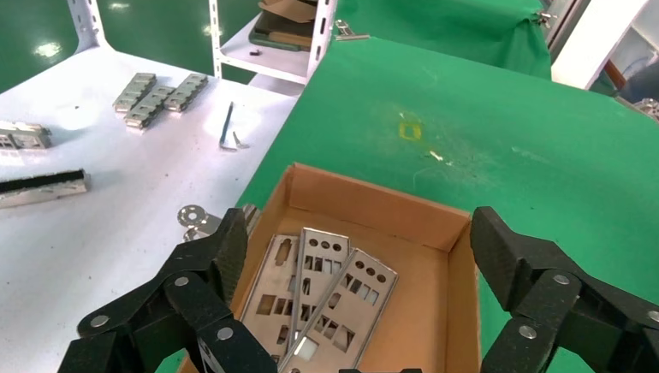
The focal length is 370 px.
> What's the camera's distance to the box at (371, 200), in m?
0.352 m.
